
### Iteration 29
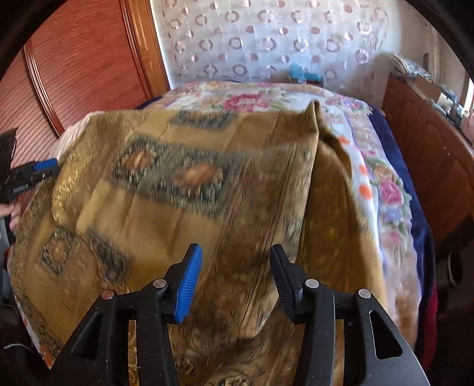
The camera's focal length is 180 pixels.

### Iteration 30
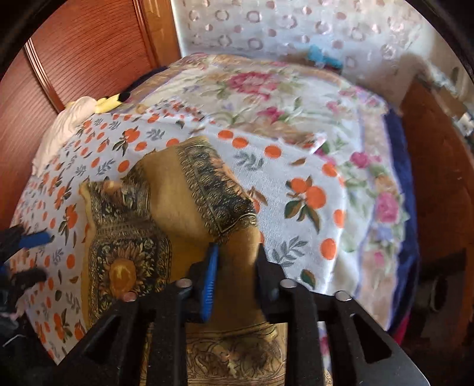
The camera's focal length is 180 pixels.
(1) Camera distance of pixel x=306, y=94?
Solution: about 63.1 centimetres
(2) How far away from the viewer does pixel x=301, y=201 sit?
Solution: about 14.9 centimetres
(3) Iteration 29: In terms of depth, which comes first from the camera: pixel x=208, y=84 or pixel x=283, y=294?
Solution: pixel x=283, y=294
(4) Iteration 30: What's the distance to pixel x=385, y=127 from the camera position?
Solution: about 55.4 centimetres
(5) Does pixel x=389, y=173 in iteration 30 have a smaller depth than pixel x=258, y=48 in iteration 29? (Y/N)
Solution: Y
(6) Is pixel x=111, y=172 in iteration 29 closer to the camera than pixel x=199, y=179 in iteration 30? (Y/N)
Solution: N
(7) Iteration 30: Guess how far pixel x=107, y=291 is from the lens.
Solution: about 11.0 centimetres
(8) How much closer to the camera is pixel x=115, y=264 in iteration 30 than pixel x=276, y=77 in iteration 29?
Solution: 129.8 centimetres
